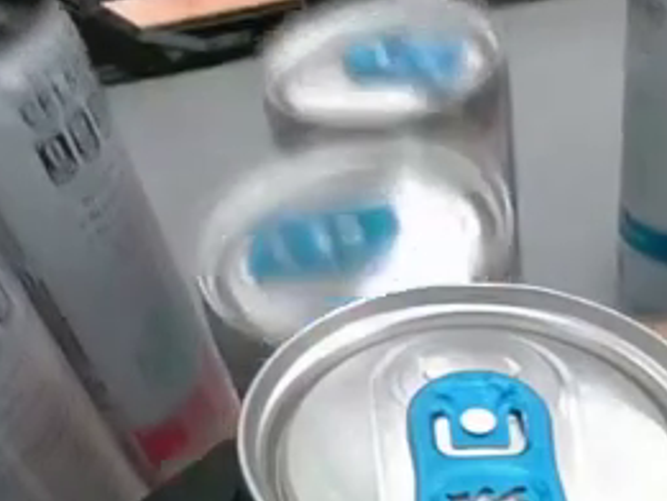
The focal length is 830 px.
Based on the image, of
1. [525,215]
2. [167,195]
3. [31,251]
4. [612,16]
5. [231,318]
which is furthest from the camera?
[612,16]

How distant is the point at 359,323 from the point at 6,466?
8.3 cm

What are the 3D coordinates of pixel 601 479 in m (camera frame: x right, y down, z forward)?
(0.028, 0.023, 0.082)

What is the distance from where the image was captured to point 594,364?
97 mm

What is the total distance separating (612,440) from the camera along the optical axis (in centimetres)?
8.7

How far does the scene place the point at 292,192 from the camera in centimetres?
14.5

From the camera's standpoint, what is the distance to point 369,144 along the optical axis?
151mm

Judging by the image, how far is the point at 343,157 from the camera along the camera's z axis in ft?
0.494

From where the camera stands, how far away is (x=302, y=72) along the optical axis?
179mm

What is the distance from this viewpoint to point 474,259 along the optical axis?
126 millimetres

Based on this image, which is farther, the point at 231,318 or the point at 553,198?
the point at 553,198

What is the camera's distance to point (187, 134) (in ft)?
1.674

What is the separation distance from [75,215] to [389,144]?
78mm

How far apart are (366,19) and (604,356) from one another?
116 mm

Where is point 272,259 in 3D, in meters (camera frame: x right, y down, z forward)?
(-0.010, 0.002, 0.134)

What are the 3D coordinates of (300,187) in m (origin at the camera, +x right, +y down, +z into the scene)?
(-0.006, -0.011, 0.146)

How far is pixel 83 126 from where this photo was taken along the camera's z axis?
18.6 cm

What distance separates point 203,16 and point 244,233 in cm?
53.4

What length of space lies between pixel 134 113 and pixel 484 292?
0.471 metres

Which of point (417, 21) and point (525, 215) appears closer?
point (417, 21)

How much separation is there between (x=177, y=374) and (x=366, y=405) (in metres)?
0.144

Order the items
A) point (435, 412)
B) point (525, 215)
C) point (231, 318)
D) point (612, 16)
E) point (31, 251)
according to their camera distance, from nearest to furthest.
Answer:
point (435, 412) < point (231, 318) < point (31, 251) < point (525, 215) < point (612, 16)

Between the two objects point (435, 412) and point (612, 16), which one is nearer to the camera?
point (435, 412)
